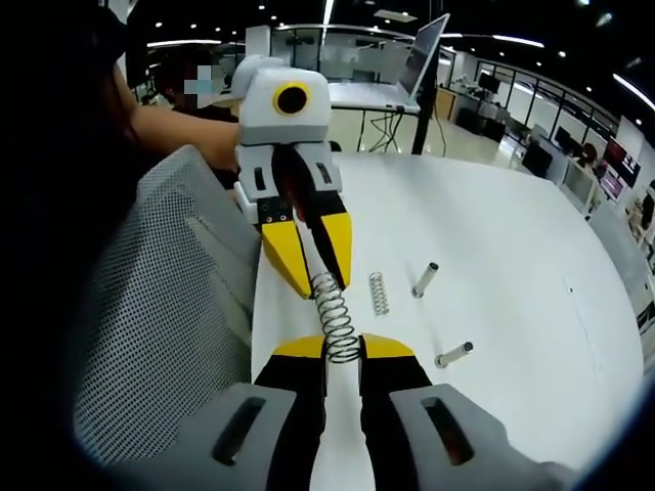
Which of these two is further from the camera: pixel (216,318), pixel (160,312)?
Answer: pixel (216,318)
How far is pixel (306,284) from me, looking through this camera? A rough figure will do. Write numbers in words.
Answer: twelve centimetres
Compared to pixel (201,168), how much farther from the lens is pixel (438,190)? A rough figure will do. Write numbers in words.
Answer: twenty-two centimetres
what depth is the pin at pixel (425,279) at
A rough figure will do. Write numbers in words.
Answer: twenty-three centimetres
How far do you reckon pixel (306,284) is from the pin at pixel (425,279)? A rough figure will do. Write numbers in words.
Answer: sixteen centimetres
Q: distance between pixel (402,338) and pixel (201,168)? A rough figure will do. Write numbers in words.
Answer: thirty-one centimetres
